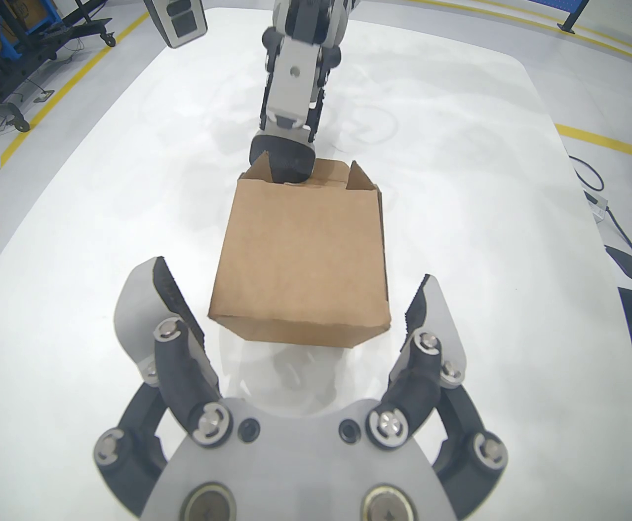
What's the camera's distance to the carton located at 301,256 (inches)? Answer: 4.4
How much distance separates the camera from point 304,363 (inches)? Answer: 6.6
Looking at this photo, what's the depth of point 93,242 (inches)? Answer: 8.1
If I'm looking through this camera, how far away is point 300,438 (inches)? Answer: 2.2
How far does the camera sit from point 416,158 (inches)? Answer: 10.2
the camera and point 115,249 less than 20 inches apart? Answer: yes
